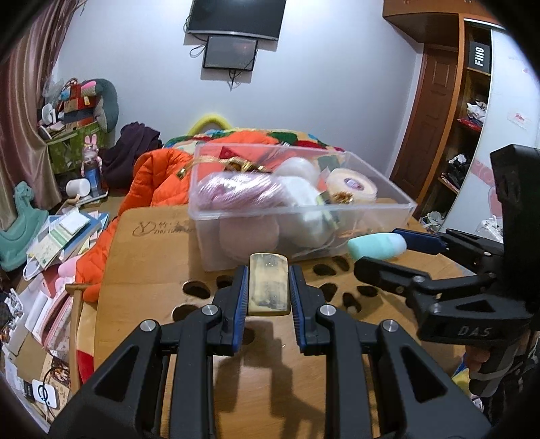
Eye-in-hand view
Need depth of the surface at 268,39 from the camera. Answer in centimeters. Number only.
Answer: 116.4
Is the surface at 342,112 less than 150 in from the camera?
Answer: yes
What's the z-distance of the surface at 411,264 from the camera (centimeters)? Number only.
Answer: 23.6
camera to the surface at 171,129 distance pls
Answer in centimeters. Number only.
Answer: 144.9
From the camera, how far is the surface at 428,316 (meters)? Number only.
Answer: 0.064
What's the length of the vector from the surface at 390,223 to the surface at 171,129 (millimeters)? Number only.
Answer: 1720
